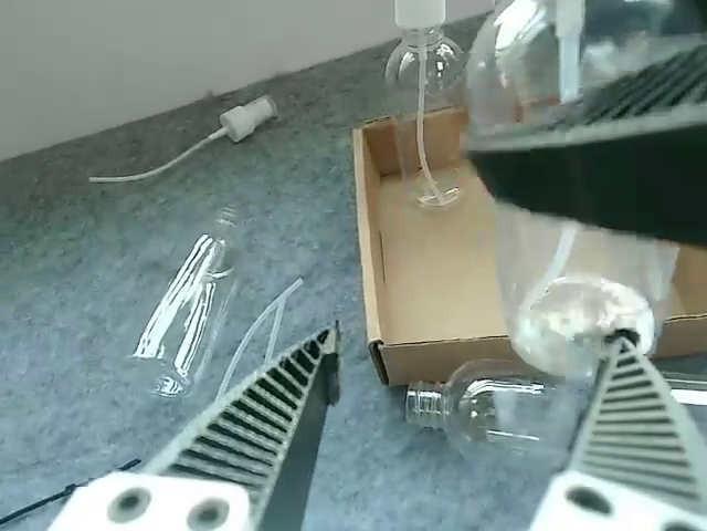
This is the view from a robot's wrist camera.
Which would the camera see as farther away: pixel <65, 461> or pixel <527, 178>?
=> Pixel <65, 461>
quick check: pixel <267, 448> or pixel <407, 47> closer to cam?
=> Pixel <267, 448>
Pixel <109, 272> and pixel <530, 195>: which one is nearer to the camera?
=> Pixel <530, 195>
